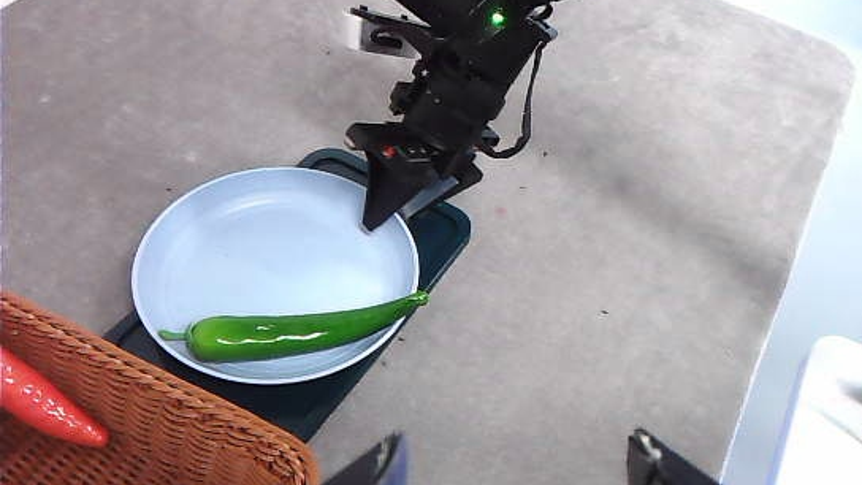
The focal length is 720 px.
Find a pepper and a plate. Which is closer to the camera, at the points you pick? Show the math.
Pepper: pixel (295, 335), depth ~ 50.9 cm
Plate: pixel (268, 230), depth ~ 58.1 cm
Compare the depths: 50.9 < 58.1
Answer: pepper
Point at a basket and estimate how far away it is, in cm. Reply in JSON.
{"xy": [141, 468], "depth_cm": 45.0}
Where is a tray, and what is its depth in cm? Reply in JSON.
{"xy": [447, 233], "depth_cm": 60.6}
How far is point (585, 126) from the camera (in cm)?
71.5
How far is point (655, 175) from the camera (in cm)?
68.9
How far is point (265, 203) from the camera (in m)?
0.593
